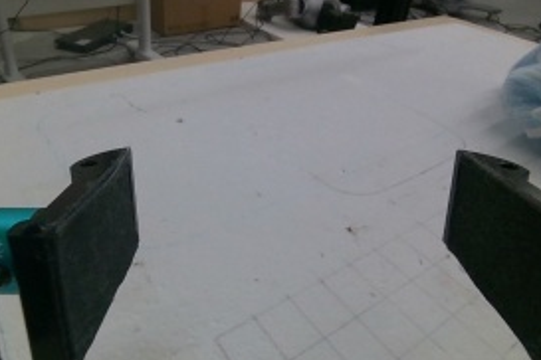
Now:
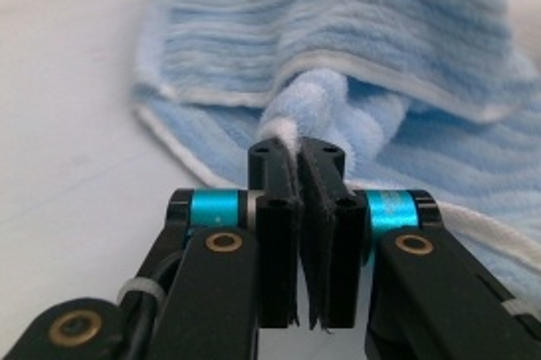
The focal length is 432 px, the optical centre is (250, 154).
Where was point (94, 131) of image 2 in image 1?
[263, 178]
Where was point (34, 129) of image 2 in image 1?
[223, 174]
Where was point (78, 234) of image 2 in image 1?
[267, 238]
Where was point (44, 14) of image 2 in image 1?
[211, 104]
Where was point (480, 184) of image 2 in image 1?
out of view
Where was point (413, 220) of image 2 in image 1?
on the gripper
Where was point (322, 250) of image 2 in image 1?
on the gripper
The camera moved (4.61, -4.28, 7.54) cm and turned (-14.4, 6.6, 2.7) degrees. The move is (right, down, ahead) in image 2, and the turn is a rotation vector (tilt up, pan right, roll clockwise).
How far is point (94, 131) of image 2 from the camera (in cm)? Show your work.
Match in image 1: (263, 178)
Lens distortion: small
With the camera's turn undone = (263, 178) rotated by (14.4, -6.6, -2.7) degrees = (211, 69)
Disparity in x = 211 - 94 = 117 px
Pixels from centre = 211 - 250 = -39 px
Depth = (focal length · move right - pixels from centre · move ahead) / disparity = (432 · 4.61 - (-39) · 7.54) / 117 = (1991.52 - (-294.06)) / 117 = 2285.58 / 117 = 19.5 cm
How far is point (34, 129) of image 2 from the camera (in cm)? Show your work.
Match in image 1: (223, 174)
Lens distortion: small
With the camera's turn undone = (223, 174) rotated by (14.4, -6.6, -2.7) degrees = (170, 66)
Disparity in x = 170 - 34 = 136 px
Pixels from centre = 170 - 250 = -80 px
Depth = (focal length · move right - pixels from centre · move ahead) / disparity = (432 · 4.61 - (-80) · 7.54) / 136 = (1991.52 - (-603.2)) / 136 = 2594.72 / 136 = 19.1 cm
